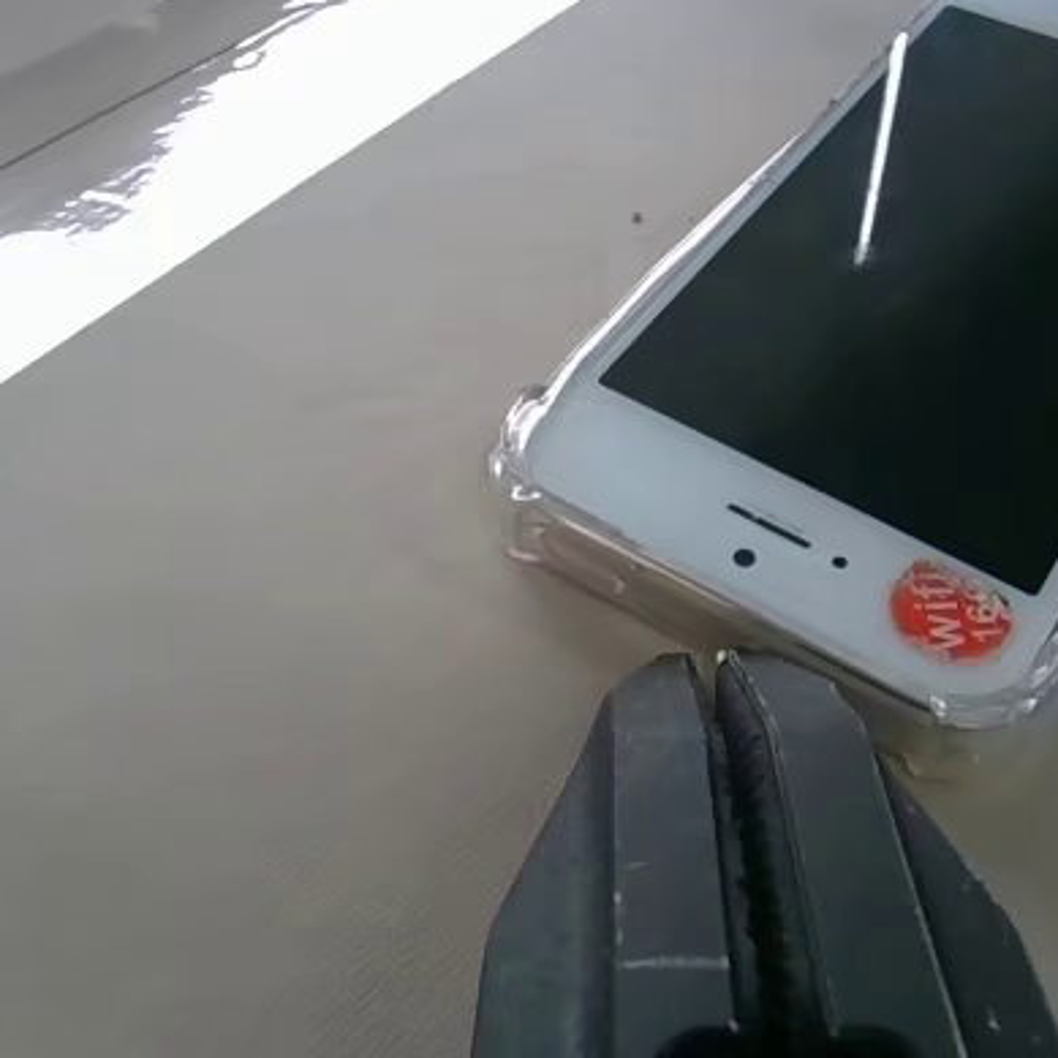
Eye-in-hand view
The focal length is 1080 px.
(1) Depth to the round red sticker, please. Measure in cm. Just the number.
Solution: 10.6
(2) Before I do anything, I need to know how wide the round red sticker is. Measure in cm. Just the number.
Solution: 1.2
